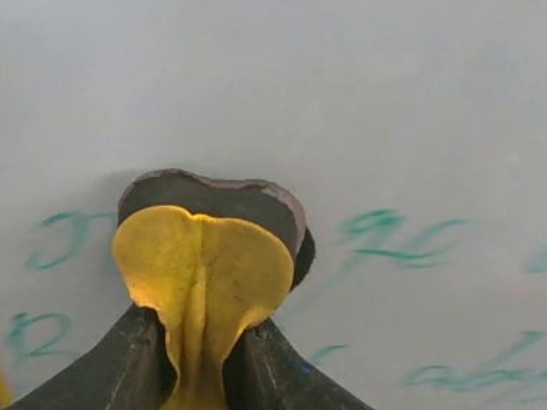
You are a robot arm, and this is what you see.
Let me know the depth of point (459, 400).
0.203 m
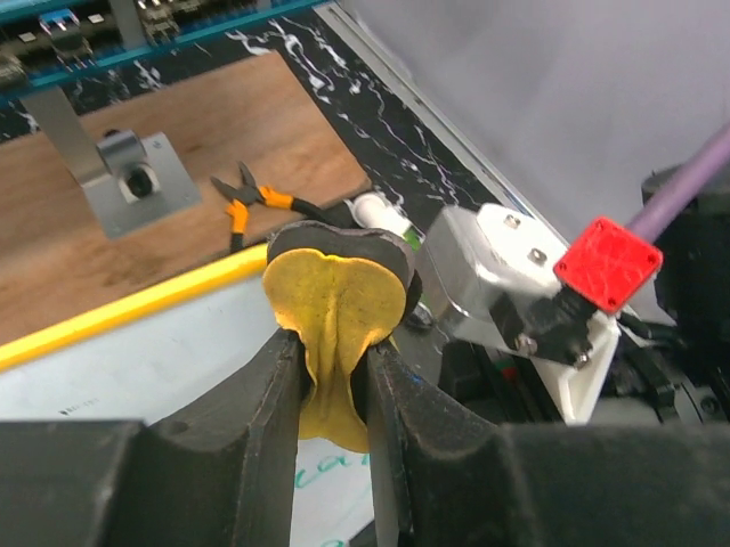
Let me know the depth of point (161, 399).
0.162 m
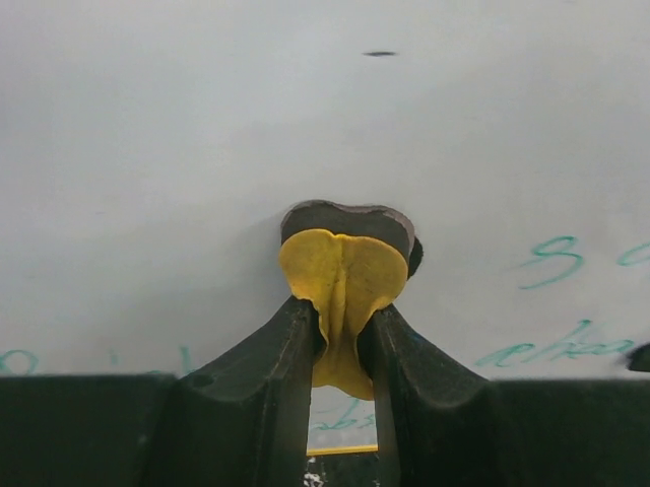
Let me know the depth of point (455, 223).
0.130 m
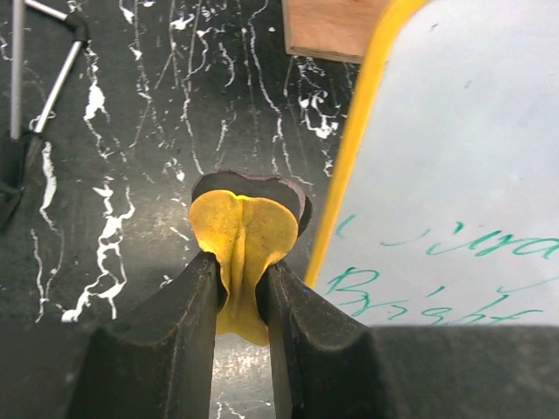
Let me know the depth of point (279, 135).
0.325 m
